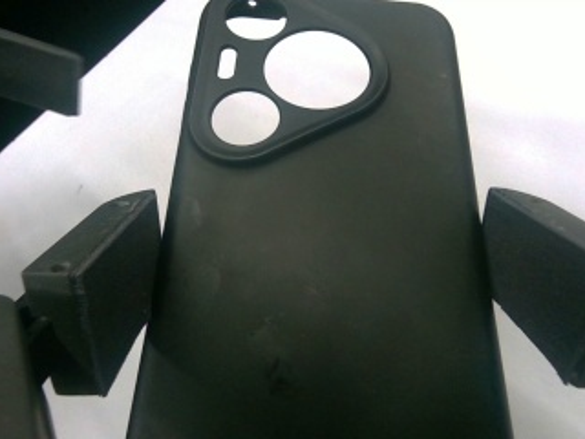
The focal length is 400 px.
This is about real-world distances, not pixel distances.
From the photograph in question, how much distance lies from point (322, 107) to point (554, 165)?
132 millimetres

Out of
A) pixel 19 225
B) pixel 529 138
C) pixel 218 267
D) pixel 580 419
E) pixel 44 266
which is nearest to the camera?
pixel 44 266

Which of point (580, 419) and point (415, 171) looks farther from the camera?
point (580, 419)

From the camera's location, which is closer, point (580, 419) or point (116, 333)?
point (116, 333)

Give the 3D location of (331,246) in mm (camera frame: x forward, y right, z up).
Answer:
(83, 8, -6)

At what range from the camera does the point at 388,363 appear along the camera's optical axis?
2.93 inches

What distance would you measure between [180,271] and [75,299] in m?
0.02

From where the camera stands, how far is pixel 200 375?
2.93 inches

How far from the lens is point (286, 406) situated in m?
0.07

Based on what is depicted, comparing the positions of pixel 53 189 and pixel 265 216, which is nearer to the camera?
pixel 265 216

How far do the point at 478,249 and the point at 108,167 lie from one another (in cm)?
29.1

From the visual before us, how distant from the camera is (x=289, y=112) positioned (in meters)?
0.10

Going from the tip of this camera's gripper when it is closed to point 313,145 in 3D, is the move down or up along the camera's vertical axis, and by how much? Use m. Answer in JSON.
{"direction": "up", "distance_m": 0.024}

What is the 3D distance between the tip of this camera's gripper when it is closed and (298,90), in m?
0.18

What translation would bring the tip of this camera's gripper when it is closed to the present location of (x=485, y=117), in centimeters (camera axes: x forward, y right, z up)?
(8.9, 9.0, 5.8)

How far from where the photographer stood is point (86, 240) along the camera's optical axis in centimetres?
6.9

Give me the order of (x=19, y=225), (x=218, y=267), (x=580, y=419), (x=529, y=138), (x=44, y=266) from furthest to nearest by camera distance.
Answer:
1. (x=19, y=225)
2. (x=529, y=138)
3. (x=580, y=419)
4. (x=218, y=267)
5. (x=44, y=266)

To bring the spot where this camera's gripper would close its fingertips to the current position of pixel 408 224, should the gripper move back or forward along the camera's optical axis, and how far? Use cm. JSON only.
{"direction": "back", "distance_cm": 2.7}

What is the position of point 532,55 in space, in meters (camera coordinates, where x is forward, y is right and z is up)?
(0.211, 0.129, 0.088)

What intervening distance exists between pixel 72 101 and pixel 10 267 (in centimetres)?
19.7

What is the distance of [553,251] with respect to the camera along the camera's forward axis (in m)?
0.07

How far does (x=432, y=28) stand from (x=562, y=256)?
72 millimetres

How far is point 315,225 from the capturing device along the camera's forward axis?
3.36 inches

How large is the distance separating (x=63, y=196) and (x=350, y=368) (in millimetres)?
307

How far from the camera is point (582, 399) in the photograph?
13.0 cm

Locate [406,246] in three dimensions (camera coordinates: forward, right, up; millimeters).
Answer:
(83, 24, -6)

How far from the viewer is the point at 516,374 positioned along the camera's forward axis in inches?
5.52
